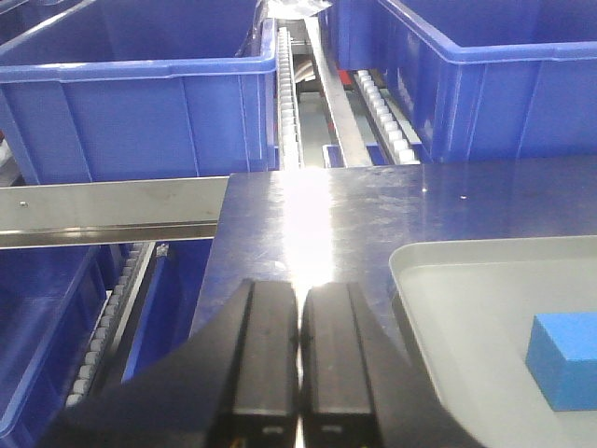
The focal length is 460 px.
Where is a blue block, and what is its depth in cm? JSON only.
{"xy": [562, 347], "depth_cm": 21.4}
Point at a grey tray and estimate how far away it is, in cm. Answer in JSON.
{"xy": [471, 296], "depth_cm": 34.2}
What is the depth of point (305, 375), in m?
0.09
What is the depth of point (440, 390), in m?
0.27
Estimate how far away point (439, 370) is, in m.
0.28
